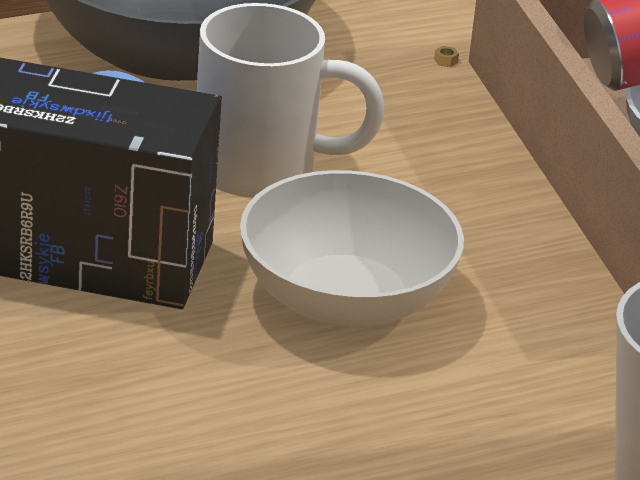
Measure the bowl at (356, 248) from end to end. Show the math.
Real size ≈ 11.4 cm
Opposite edges: (243, 248), (462, 248)
Size in pixels = 462 - 243 = 219 px
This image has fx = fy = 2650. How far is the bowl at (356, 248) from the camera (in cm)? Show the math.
Depth = focal length × real size / size in pixels = 2650 × 11.4 / 219 = 137.9 cm
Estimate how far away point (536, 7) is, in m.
1.526
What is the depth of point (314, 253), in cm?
142.6
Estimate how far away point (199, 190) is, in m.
1.368
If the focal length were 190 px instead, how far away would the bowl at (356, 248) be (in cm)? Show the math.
Depth = focal length × real size / size in pixels = 190 × 11.4 / 219 = 9.9 cm
